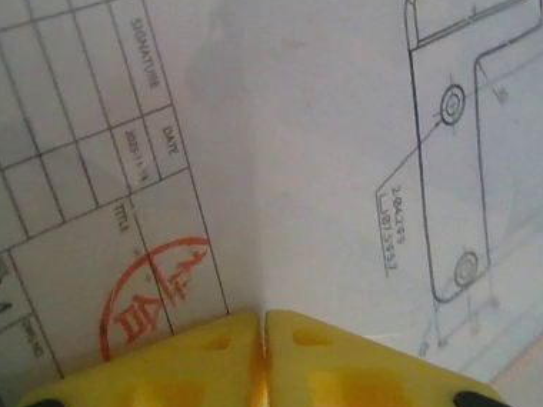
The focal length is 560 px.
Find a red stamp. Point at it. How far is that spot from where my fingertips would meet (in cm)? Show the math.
Where the fingertips would meet: pixel (257, 338), depth ~ 9.4 cm
Red stamp: pixel (156, 280), depth ~ 8.3 cm
Ahead = object depth - fingertip depth = 8.3 - 9.4 = -1.1 cm
Right of the fingertips ~ -1.5 cm
Down from the fingertips ~ -1.3 cm
Distance = sqrt(ahead**2 + right**2 + down**2) = sqrt((-1.1)**2 + (-1.5)**2 + (-1.3)**2) = 2.3 cm
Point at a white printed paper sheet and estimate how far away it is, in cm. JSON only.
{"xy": [153, 62], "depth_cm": 7.6}
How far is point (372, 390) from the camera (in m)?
0.07
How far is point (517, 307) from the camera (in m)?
0.15
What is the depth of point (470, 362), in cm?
13.9
